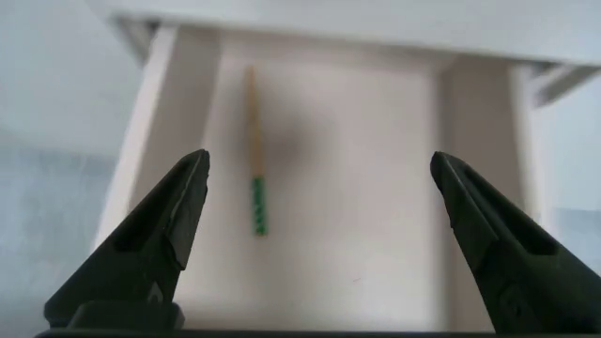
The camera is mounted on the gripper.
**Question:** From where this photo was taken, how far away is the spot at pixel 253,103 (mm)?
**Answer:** 434 mm.

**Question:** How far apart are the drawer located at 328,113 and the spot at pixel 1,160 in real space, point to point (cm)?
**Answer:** 87.9 cm.

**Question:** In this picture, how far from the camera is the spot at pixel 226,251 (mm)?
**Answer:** 385 mm.

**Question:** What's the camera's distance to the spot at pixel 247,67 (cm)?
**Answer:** 44.3 cm.

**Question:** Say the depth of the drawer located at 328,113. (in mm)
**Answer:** 434 mm.

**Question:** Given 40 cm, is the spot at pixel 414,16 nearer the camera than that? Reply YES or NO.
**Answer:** YES.

